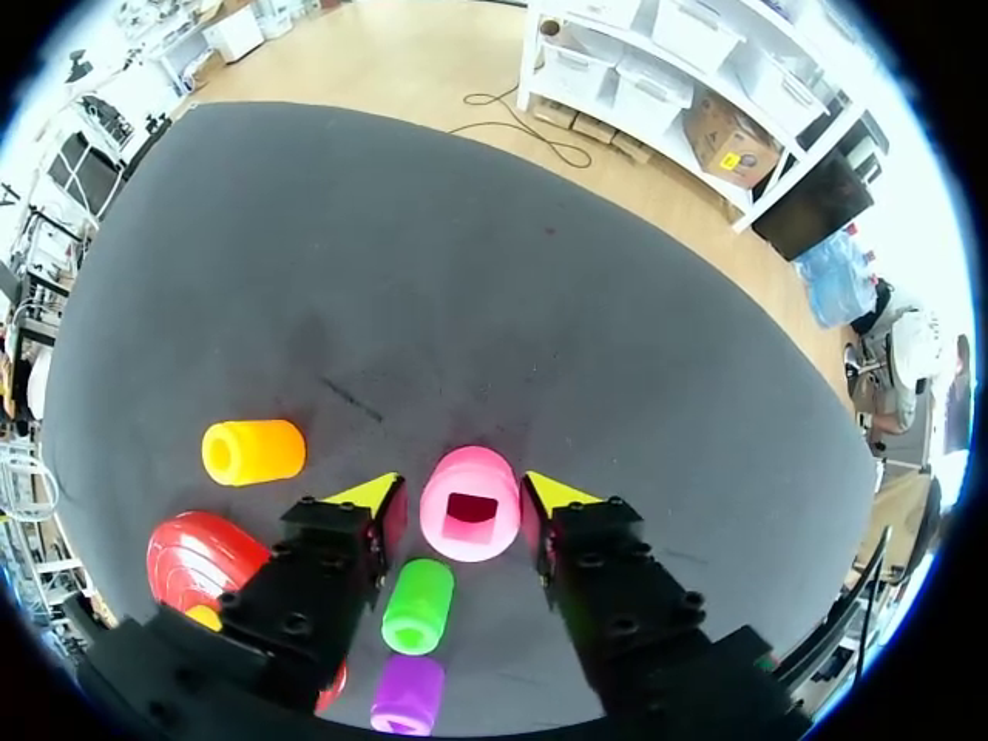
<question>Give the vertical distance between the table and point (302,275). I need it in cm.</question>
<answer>0 centimeters</answer>
